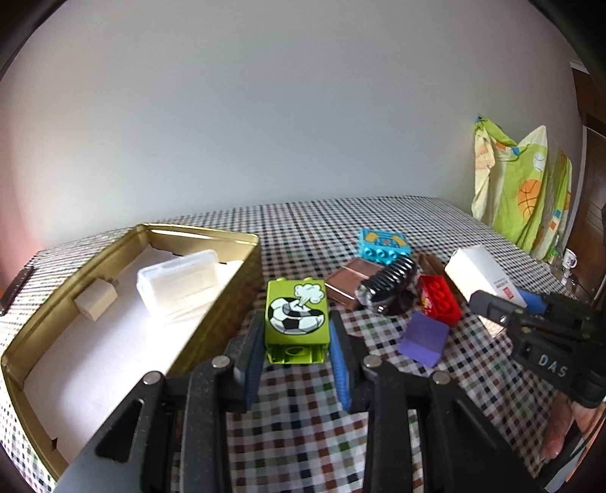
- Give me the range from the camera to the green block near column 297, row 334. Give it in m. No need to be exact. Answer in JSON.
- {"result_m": 0.11}
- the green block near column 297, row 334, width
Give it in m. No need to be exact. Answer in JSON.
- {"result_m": 0.03}
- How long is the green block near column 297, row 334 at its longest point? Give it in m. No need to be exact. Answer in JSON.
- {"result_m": 0.05}
